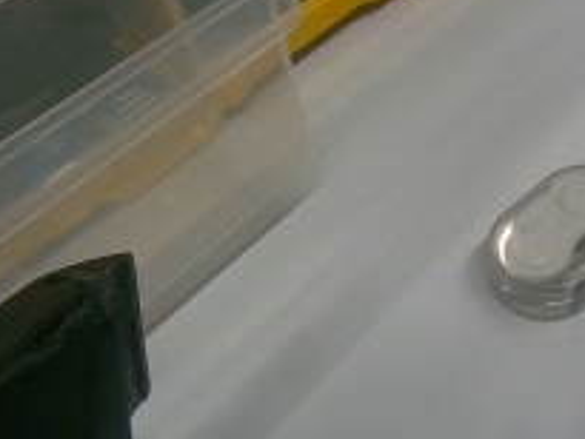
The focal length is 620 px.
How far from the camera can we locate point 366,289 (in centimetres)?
23.1

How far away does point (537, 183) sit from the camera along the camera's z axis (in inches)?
8.66

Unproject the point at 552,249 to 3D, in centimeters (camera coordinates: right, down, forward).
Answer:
(8.9, 1.0, 20.1)

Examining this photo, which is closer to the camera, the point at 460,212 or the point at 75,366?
the point at 75,366

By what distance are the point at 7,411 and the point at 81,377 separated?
0.034ft

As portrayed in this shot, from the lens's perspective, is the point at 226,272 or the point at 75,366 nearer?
the point at 75,366

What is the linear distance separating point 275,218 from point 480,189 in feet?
0.281

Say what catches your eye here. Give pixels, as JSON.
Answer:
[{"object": "pulled-out clear drawer", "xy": [72, 129]}, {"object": "small clear case", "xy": [569, 240]}]

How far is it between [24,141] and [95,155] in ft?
0.054

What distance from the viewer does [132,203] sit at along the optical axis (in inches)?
7.82

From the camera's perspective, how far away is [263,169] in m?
0.228

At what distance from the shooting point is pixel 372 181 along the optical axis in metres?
0.265

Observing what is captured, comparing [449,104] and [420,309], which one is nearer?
[420,309]

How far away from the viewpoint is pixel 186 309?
0.246 m

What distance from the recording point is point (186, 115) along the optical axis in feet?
0.630

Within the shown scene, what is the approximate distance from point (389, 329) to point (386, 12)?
0.195 metres

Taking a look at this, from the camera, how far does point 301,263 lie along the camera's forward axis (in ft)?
0.808

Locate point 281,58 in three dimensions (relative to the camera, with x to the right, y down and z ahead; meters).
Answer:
(-0.003, -0.051, 0.205)
